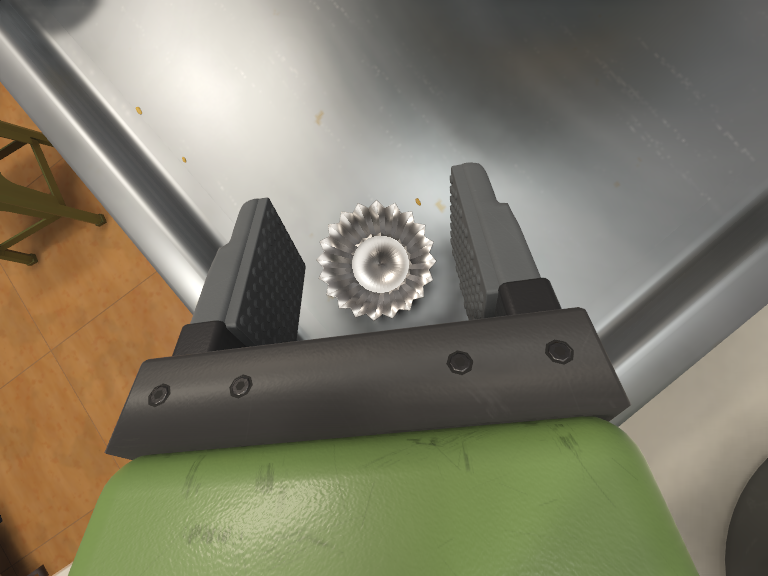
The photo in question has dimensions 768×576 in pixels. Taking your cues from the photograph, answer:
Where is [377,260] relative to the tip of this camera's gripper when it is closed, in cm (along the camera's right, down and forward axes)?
(0.3, 1.2, 3.0)

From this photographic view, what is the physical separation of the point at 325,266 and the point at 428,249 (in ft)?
0.15

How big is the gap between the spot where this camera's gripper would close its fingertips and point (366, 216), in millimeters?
21

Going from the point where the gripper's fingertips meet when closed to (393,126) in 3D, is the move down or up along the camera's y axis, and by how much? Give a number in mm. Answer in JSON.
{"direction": "up", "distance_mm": 52}

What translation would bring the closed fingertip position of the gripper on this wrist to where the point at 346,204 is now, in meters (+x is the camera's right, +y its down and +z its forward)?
(-0.012, -0.015, 0.034)

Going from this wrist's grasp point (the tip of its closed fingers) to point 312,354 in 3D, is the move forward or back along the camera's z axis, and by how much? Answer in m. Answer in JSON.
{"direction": "back", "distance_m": 0.060}

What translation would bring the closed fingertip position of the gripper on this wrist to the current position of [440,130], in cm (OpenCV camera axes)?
(3.2, -4.9, 2.9)

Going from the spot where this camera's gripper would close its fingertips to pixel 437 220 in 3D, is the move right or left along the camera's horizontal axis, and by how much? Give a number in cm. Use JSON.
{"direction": "right", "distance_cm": 3.1}

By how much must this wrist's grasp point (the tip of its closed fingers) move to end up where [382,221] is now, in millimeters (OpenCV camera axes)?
(5, -5, 22)

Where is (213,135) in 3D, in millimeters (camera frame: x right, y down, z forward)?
(-86, -77, 171)

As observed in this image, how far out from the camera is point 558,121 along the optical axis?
0.15 m

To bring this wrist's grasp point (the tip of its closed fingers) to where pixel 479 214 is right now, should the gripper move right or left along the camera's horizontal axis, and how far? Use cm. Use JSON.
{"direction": "right", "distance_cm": 3.3}

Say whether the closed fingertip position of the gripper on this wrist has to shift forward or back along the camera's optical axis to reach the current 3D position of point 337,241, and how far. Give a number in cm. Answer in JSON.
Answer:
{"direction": "forward", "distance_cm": 2.0}

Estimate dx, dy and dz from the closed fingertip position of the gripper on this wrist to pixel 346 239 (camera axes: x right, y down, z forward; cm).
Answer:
(-1.1, 0.3, 2.5)

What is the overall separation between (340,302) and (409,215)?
0.05 metres

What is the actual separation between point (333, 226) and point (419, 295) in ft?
0.15

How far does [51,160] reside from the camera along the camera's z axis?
1.09m

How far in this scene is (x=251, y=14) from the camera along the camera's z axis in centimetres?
17.0

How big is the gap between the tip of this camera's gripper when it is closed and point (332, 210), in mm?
41

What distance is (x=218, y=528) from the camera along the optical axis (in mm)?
53
